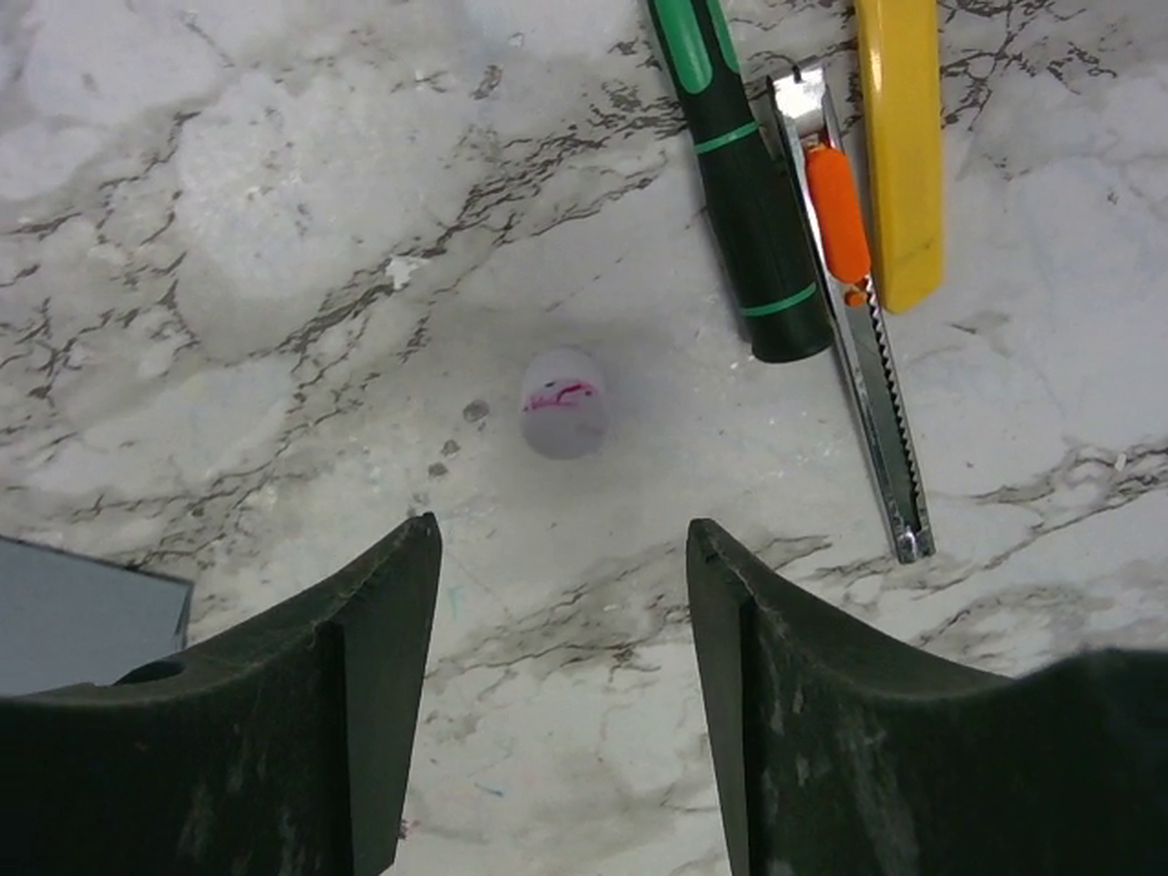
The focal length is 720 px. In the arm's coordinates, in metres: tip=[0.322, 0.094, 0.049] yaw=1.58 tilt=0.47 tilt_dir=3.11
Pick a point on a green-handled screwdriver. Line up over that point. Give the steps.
Green-handled screwdriver: at (752, 192)
Going straight down, the gripper lands at: (564, 464)
Error right in the image ≈ 0.041 m
Error up in the image ≈ 0.066 m
Image right, in the arm's axes = (cos(yaw), sin(yaw)) = (cos(1.58), sin(1.58)) = (-0.009, 1.000)
Image up, in the arm's axes = (-sin(yaw), cos(yaw)) = (-1.000, -0.009)
Move = error right × image right + error up × image up = 0.041 × (-0.009, 1.000) + 0.066 × (-1.000, -0.009) = (-0.066, 0.040) m
Target = tip + move = (0.322, 0.094) + (-0.066, 0.040) = (0.256, 0.134) m
Distance to move = √((-0.066)² + 0.040²) = 0.077 m
Lined up before moving (within 0.02 m)? 0.077 ≥ 0.02, so no
